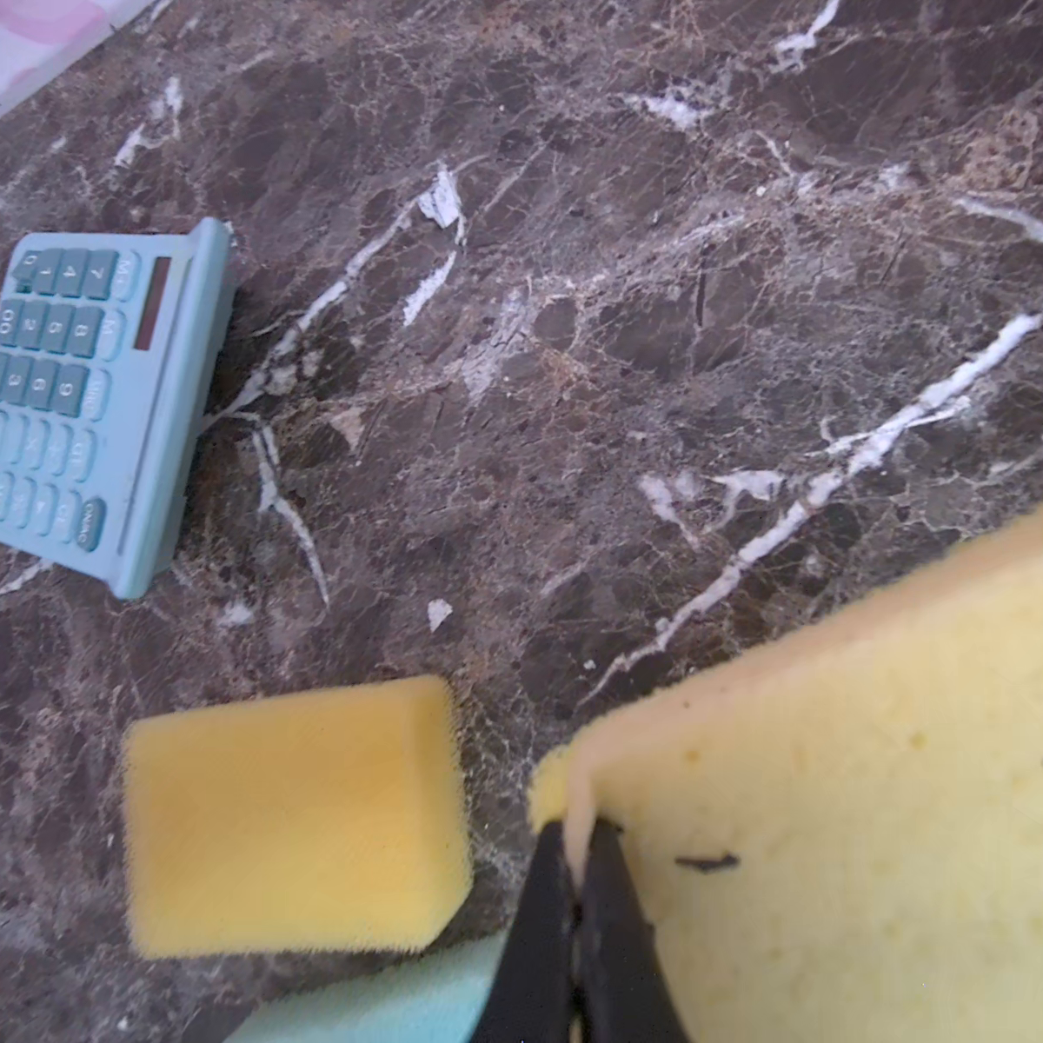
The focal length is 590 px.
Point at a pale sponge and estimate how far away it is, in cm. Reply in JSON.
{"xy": [296, 823], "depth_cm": 17.8}
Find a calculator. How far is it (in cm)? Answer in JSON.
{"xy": [105, 338], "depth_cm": 21.6}
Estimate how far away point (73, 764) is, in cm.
23.3
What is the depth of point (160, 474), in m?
0.183
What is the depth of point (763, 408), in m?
0.186
